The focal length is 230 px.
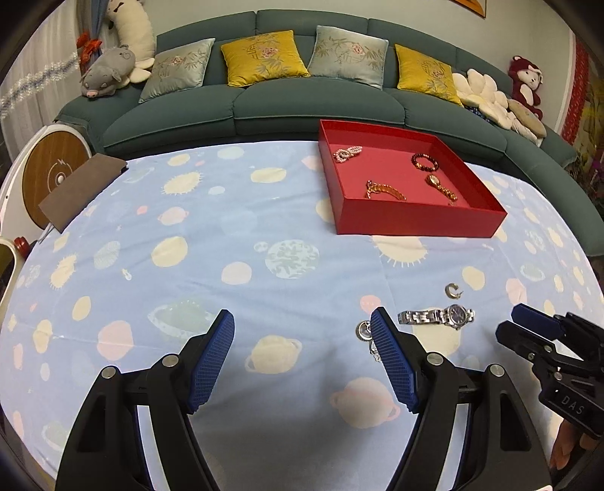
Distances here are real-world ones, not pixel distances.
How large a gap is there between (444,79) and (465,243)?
1.361 meters

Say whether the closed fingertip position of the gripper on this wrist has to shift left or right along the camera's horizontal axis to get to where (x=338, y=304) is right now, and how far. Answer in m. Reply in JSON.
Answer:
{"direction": "right", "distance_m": 0.030}

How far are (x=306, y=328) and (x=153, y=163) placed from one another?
41.9cm

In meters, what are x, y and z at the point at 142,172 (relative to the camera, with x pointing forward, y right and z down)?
(0.346, -0.304, -0.154)

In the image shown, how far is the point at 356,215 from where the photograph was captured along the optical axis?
0.227 metres

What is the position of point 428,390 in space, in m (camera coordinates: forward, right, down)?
(0.061, 0.042, 0.046)

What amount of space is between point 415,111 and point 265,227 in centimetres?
95.3

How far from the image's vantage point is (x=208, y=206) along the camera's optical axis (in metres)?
0.277

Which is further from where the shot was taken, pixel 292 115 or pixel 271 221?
pixel 292 115

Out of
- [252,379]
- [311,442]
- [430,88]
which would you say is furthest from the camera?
[430,88]

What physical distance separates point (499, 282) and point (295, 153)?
36.4 cm

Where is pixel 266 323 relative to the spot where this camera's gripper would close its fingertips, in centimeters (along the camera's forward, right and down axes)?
(5.3, -3.0, 2.2)

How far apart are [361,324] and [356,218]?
10.5 centimetres

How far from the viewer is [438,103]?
2.773 ft

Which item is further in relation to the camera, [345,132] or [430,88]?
[430,88]

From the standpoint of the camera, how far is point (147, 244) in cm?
23.3

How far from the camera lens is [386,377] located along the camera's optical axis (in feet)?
0.507

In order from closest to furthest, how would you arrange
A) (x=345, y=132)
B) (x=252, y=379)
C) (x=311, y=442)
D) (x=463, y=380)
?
1. (x=463, y=380)
2. (x=311, y=442)
3. (x=252, y=379)
4. (x=345, y=132)

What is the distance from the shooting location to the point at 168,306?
0.610 ft

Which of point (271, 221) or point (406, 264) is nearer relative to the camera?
point (406, 264)

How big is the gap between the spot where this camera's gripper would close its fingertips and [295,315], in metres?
0.061

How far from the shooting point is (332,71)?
0.957 m

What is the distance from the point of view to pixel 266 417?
0.134m

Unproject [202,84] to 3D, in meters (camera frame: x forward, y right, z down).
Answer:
(0.978, -0.570, -0.961)

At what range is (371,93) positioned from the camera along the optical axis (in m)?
0.832

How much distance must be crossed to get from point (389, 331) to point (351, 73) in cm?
131.9

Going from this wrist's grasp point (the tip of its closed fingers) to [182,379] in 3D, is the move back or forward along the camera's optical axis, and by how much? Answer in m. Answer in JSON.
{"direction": "back", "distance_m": 0.065}
